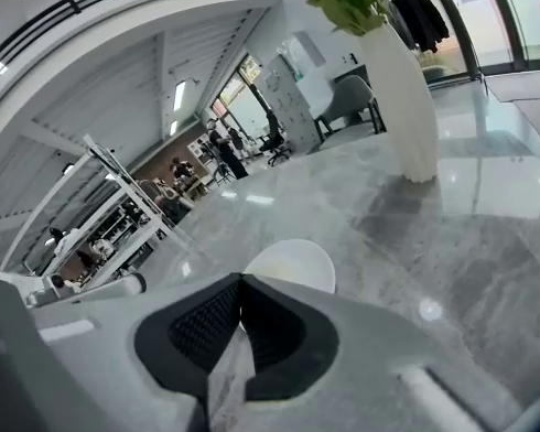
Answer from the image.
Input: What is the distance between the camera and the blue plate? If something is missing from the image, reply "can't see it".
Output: can't see it
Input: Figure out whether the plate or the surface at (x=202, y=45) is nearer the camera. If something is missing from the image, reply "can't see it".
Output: The plate.
